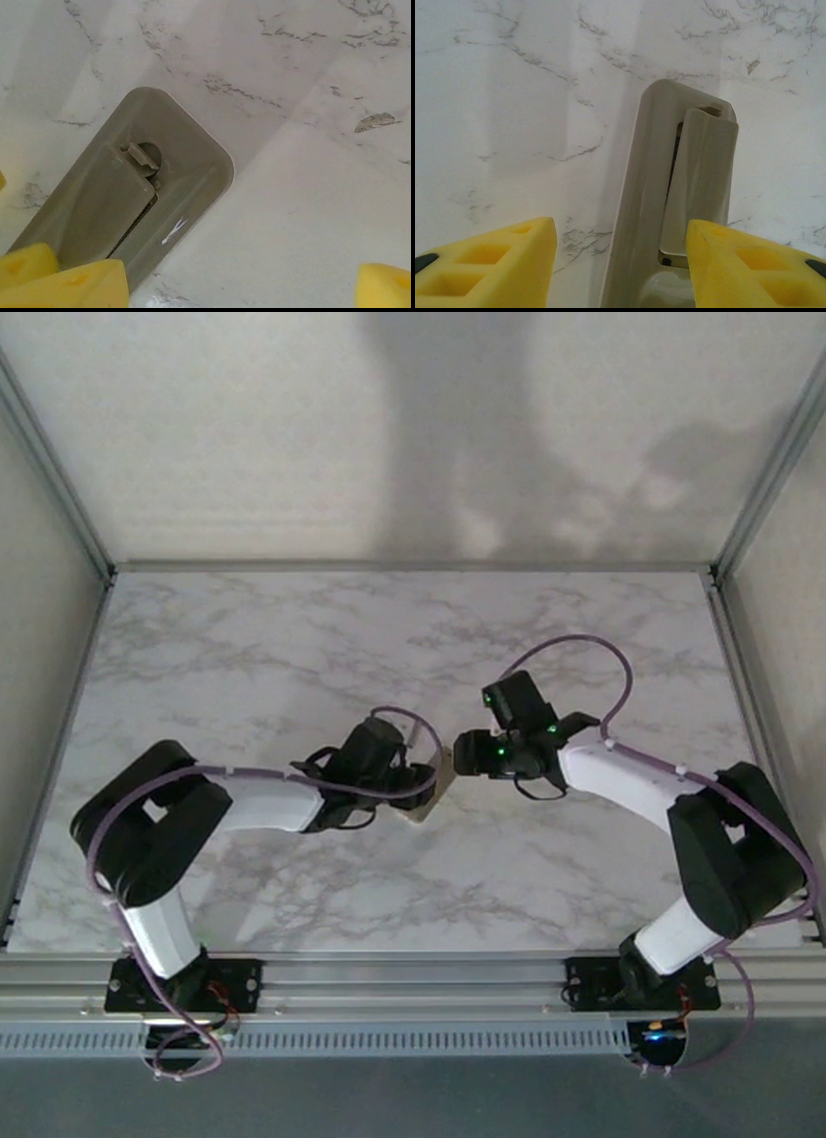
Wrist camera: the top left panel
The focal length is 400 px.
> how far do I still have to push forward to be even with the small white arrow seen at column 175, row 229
36 mm
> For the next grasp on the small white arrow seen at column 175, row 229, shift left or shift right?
left
